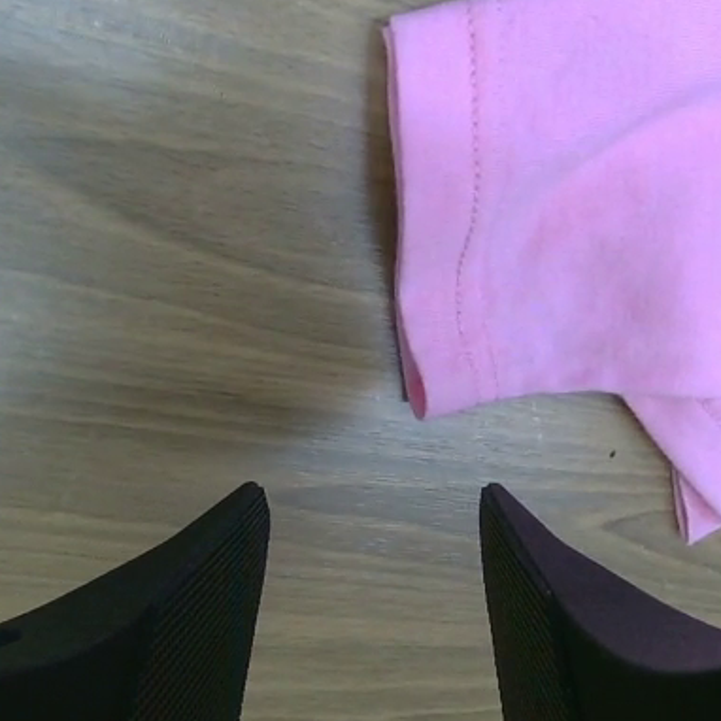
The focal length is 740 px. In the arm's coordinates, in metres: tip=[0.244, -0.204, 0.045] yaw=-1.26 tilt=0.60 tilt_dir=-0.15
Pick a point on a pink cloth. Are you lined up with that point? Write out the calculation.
Pink cloth: pixel (699, 174)
Spot straight below the gripper: (332, 427)
Error right in the picture ≈ 0.086 m
Error up in the picture ≈ 0.058 m
Picture right, in the arm's axes = (cos(yaw), sin(yaw)) = (cos(-1.26), sin(-1.26)) = (0.306, -0.952)
Picture up, in the arm's axes = (-sin(yaw), cos(yaw)) = (0.952, 0.306)
Move = error right × picture right + error up × picture up = 0.086 × (0.306, -0.952) + 0.058 × (0.952, 0.306) = (0.082, -0.064) m
New position = tip + move = (0.244, -0.204) + (0.082, -0.064) = (0.326, -0.268) m
Distance to move = √(0.082² + (-0.064)²) = 0.104 m
Lined up (within 0.02 m)? 0.104 ≥ 0.02, so no
